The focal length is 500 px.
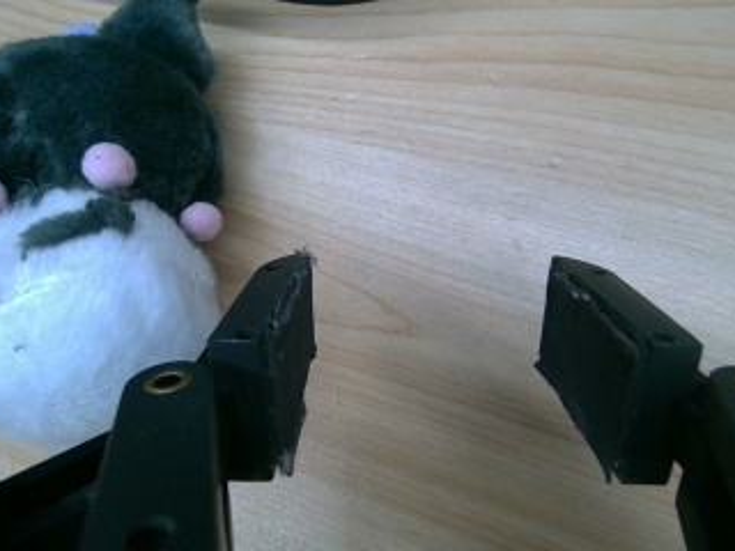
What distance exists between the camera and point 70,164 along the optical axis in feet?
0.36

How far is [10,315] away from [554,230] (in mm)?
120

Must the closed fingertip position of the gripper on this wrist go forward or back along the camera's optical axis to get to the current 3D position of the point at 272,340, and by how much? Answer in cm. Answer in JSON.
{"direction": "back", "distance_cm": 4.0}

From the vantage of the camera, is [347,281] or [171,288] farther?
[347,281]

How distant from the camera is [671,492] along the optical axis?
0.350 ft

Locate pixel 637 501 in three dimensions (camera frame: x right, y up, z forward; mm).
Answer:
(60, -50, 108)

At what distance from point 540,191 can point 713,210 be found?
0.04 m

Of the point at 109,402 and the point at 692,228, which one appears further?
the point at 692,228

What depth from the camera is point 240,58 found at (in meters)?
0.17

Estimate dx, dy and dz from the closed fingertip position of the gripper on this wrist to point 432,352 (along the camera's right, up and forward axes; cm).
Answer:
(0.3, -1.3, 1.4)

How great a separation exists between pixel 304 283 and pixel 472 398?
0.05 metres

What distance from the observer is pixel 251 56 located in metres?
0.17

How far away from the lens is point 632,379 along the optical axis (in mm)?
69

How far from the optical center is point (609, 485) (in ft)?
0.36

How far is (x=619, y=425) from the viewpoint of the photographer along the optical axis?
0.07 m

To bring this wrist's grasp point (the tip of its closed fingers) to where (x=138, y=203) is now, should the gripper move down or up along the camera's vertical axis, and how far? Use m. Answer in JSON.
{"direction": "up", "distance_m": 0.022}

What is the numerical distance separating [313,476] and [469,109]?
110mm

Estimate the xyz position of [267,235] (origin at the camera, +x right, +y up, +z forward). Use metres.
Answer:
(-0.028, 0.011, 0.144)

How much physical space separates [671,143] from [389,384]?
0.328ft

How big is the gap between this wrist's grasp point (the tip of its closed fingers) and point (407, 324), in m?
0.02

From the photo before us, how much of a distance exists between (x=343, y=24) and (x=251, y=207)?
70 mm

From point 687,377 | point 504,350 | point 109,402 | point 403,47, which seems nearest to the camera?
point 687,377

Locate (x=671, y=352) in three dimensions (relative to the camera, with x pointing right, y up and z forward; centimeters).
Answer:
(4.2, -1.1, 6.6)

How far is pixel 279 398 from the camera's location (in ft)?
0.24

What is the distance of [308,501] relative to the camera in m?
0.12

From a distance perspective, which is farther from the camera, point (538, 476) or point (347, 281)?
point (347, 281)

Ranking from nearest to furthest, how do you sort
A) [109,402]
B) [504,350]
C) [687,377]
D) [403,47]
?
1. [687,377]
2. [109,402]
3. [504,350]
4. [403,47]
